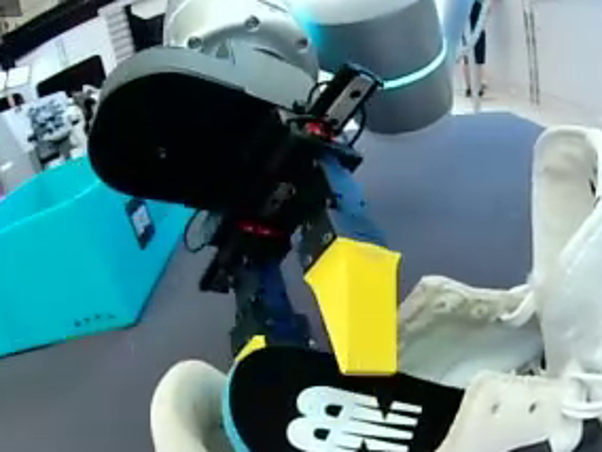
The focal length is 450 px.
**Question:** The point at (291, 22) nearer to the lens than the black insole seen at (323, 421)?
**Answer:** No.

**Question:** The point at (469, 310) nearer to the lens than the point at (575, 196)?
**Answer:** No.

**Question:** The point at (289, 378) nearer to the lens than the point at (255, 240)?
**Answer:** Yes.

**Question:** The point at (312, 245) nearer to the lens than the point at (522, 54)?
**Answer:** Yes.

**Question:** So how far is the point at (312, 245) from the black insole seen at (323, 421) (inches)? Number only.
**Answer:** 2.3

